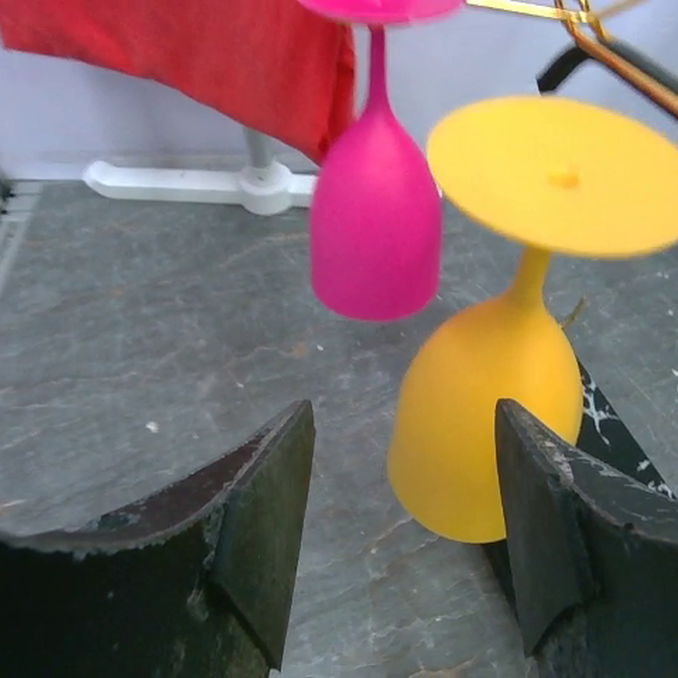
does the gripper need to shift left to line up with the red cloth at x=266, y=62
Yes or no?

yes

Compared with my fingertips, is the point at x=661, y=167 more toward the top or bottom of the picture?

top

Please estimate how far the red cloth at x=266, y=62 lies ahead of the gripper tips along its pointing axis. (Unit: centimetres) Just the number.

24.1

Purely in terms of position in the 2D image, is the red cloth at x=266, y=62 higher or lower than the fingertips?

higher

